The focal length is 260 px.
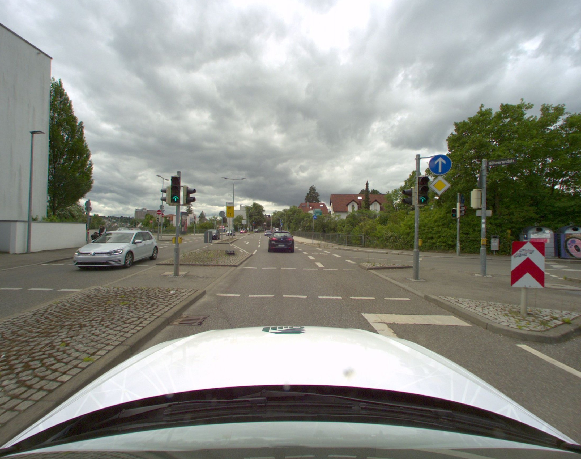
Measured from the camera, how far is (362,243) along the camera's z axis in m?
22.4

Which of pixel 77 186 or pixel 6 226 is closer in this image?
pixel 6 226

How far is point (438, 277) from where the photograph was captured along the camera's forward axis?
8.27 m

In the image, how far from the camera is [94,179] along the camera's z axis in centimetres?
1934

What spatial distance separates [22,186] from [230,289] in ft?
56.6

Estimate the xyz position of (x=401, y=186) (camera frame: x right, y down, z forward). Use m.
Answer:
(22.92, -8.80, 54.28)

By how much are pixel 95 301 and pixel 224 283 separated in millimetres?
3123

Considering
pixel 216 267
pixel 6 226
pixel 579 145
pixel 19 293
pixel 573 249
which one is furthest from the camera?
pixel 579 145

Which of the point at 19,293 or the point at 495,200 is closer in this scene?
the point at 19,293

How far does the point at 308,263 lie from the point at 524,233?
41.5ft

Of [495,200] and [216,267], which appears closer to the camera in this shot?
[216,267]

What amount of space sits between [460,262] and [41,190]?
24.7 m

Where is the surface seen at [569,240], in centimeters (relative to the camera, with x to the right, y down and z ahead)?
(1369, 52, 1326)

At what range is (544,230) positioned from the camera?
1384 centimetres

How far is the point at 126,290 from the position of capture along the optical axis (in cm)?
564

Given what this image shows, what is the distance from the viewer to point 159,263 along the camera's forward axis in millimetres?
10171

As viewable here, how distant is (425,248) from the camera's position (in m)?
18.1

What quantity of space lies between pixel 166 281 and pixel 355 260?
9.30 m

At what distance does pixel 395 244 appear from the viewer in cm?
1969

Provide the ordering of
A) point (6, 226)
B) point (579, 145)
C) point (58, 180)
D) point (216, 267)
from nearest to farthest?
point (216, 267)
point (6, 226)
point (579, 145)
point (58, 180)

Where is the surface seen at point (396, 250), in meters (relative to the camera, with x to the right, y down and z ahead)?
(7.49, 1.49, 18.56)

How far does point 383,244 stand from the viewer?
20615 millimetres

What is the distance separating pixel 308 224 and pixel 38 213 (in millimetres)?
49661
